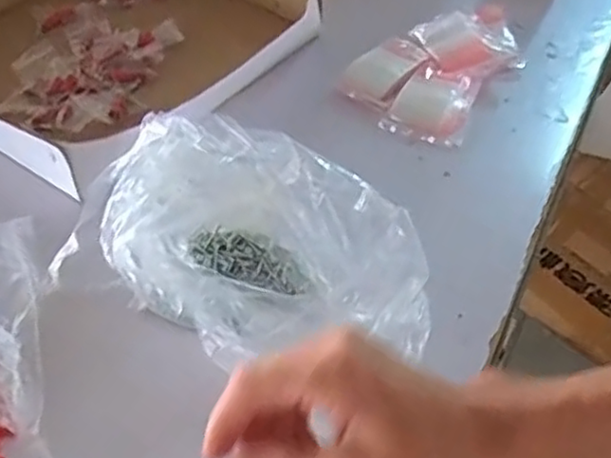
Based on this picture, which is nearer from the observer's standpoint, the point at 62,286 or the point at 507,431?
the point at 507,431

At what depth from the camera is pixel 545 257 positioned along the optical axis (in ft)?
3.69

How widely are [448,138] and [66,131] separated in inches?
14.05

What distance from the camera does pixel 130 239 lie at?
0.45 m

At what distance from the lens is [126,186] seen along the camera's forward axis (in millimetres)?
501

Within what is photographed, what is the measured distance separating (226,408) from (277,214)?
0.815ft

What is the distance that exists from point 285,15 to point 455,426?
58.5 centimetres

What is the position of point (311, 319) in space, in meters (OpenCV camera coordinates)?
(0.004, 0.061, 0.460)

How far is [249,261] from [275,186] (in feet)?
0.20

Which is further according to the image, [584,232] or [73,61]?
[584,232]

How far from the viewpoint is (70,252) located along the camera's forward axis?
20.85 inches

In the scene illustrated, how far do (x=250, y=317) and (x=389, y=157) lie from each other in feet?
1.27

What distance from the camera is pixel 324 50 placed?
31.18 inches

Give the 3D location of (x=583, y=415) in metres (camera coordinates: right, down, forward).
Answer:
(0.132, 0.088, 0.321)

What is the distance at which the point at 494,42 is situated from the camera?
28.35 inches

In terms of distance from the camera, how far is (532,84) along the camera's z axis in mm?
688

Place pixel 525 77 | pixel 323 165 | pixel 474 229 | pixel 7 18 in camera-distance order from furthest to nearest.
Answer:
pixel 7 18 > pixel 474 229 > pixel 525 77 > pixel 323 165

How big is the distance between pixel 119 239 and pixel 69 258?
95 millimetres

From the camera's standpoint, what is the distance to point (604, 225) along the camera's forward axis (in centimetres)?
102.2

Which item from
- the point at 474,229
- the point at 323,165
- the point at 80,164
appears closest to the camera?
the point at 323,165

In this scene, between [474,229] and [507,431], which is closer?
[507,431]

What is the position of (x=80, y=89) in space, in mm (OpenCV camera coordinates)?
(-232, -143, 708)

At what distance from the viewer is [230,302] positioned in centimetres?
45.7
